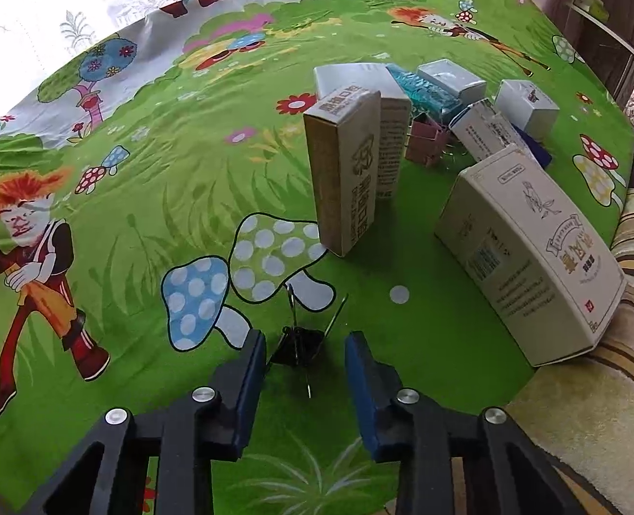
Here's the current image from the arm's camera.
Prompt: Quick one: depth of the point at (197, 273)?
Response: 15.8 cm

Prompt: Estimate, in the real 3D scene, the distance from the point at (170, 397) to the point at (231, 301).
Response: 6.0 cm

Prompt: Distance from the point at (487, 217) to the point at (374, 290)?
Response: 6.5 cm

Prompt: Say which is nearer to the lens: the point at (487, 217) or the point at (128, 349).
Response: the point at (487, 217)

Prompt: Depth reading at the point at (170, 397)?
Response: 12.5 cm

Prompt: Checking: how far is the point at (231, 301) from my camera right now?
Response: 14.7 cm

